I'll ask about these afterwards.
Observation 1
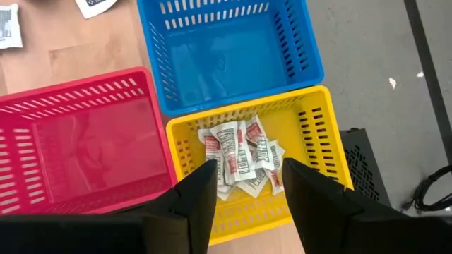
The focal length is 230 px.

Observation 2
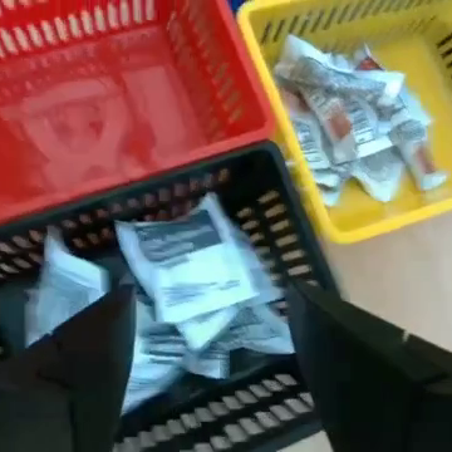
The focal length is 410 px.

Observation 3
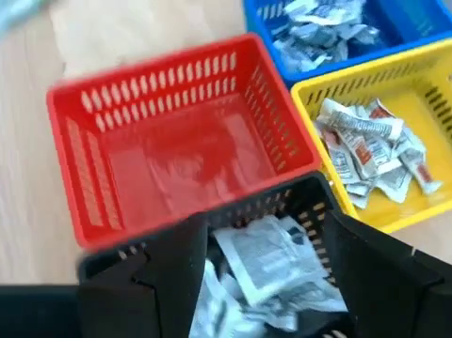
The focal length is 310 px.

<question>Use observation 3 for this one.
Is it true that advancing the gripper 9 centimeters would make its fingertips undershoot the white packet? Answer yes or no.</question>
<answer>Yes.</answer>
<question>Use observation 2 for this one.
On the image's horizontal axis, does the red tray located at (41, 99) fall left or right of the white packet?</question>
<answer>left</answer>
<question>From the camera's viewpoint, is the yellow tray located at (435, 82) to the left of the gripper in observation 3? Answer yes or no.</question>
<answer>No.</answer>
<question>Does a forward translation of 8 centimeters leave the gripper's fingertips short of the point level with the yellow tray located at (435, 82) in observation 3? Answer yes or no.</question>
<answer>Yes.</answer>
